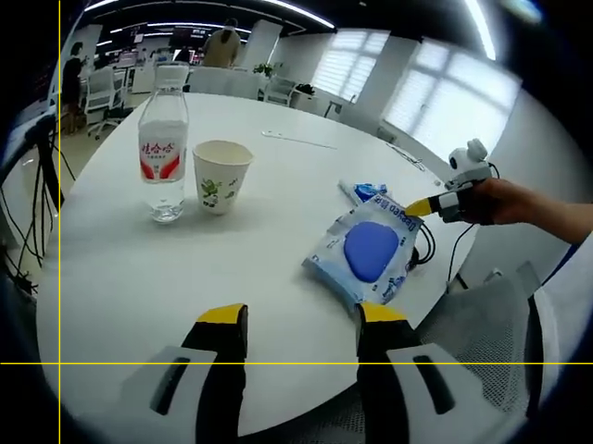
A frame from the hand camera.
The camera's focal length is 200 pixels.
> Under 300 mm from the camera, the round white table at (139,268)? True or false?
true
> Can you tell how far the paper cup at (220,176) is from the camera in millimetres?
198 mm
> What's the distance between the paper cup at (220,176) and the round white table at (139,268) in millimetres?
136 mm
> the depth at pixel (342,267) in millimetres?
231 mm
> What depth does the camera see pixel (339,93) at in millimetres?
3307 mm
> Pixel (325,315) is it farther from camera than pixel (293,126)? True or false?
false
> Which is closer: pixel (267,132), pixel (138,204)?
pixel (138,204)
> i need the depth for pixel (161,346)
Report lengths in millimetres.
107 mm
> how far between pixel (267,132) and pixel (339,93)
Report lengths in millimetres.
3698 mm
